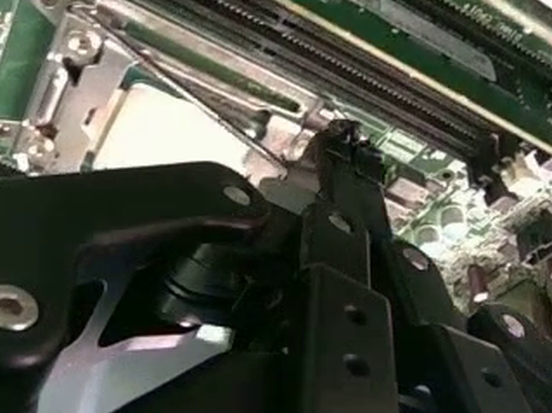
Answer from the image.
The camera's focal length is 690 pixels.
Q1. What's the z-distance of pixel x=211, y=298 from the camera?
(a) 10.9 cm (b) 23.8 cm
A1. (a)

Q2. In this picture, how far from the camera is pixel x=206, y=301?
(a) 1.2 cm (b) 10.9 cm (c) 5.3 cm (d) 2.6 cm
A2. (b)

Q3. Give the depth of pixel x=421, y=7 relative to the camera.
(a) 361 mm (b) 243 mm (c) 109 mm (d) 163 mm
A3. (d)

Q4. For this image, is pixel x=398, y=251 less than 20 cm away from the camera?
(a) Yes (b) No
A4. (a)

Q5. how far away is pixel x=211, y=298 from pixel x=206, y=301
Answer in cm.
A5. 0.1 cm

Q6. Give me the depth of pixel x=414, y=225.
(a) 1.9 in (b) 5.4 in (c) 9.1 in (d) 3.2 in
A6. (c)

